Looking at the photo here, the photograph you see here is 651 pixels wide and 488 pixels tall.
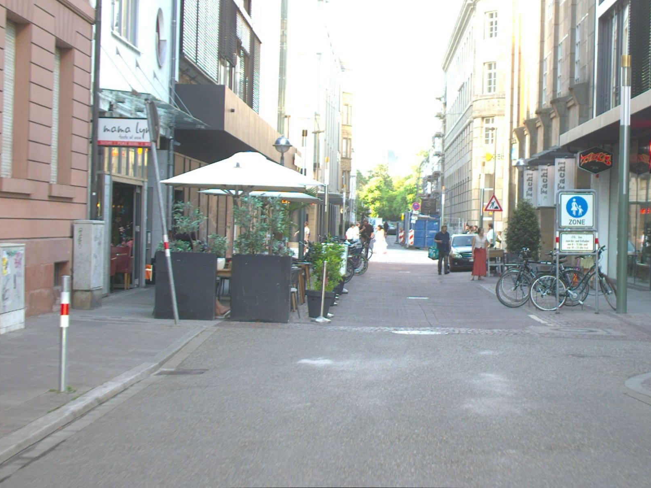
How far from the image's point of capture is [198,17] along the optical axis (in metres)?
32.7

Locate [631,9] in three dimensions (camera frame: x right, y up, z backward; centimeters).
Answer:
(819, 624, -3726)

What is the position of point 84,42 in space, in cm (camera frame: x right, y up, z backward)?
(-375, 312, -2168)

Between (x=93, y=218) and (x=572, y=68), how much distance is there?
1292 inches

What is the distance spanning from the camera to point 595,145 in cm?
3911

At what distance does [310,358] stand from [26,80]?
6.17 m

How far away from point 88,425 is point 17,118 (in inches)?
337

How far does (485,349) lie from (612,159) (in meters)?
21.1

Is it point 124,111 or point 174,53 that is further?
point 174,53

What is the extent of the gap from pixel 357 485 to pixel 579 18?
44.1 meters

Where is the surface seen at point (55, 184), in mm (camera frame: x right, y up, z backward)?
(-3911, 857, -20249)

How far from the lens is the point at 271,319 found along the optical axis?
816 inches

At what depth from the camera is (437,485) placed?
327 inches

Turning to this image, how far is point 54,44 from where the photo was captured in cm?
1989

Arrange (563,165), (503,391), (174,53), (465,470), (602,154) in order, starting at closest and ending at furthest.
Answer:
(465,470) → (503,391) → (174,53) → (602,154) → (563,165)

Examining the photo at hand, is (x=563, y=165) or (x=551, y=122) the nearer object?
(x=563, y=165)

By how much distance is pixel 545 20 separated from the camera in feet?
203

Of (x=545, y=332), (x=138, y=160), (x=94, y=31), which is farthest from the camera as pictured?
(x=138, y=160)

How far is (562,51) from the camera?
183 feet

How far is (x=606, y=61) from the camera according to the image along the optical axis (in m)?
42.5

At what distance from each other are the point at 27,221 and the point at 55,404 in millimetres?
7639

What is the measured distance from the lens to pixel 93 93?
22.5 metres

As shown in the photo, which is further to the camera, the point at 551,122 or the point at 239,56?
the point at 551,122
